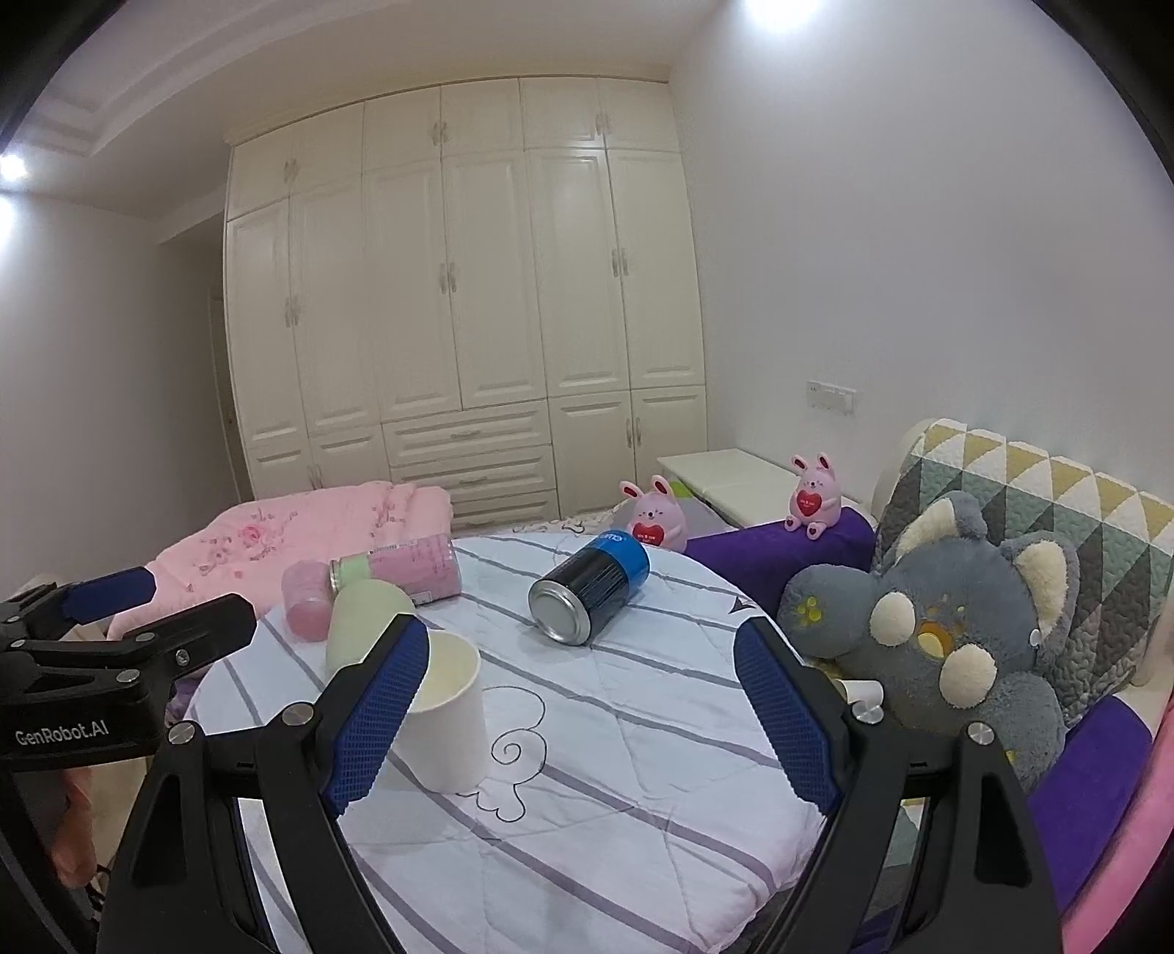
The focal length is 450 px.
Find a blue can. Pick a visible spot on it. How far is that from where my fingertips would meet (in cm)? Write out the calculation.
Where the fingertips would meet: at (581, 629), depth ≈ 12.9 cm
Blue can: at (585, 591), depth ≈ 36.2 cm
Ahead = object depth - fingertip depth = 36.2 - 12.9 = 23.3 cm
Right of the fingertips ≈ 0.5 cm
Down from the fingertips ≈ 3.4 cm
Distance = √(ahead² + right² + down²) = √(23.3² + 0.5² + 3.4²) = 23.6 cm
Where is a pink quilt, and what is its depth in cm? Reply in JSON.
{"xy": [246, 548], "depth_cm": 101.4}
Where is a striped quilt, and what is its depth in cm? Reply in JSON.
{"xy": [637, 816], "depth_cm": 20.7}
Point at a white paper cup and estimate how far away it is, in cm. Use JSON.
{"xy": [442, 740], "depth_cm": 20.7}
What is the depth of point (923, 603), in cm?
55.1
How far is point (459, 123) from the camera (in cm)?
154.9
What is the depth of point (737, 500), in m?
1.323
